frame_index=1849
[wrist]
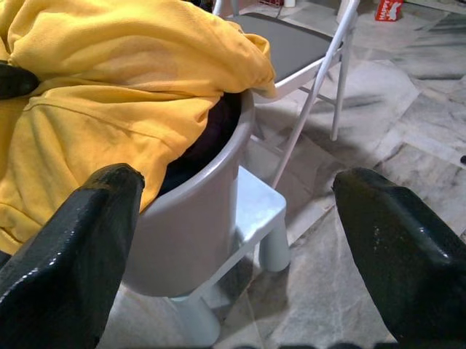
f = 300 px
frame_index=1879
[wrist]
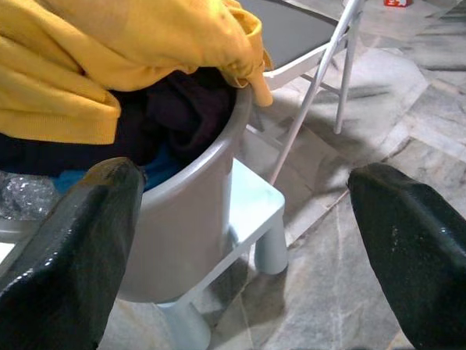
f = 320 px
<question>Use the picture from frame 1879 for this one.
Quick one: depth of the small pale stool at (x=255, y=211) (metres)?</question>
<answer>0.592</answer>
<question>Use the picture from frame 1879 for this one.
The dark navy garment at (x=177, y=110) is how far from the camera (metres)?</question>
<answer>0.270</answer>
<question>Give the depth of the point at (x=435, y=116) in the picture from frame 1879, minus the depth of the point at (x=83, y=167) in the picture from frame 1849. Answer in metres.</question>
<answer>0.932</answer>
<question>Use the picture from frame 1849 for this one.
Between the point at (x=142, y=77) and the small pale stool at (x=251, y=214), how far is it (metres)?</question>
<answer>0.401</answer>
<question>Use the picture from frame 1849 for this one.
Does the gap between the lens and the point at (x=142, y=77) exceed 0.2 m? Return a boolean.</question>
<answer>true</answer>
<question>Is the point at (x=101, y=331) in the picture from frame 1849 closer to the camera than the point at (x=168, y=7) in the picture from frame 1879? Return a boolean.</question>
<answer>true</answer>
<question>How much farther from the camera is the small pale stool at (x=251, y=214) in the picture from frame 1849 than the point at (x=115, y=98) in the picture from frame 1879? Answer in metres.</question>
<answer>0.368</answer>
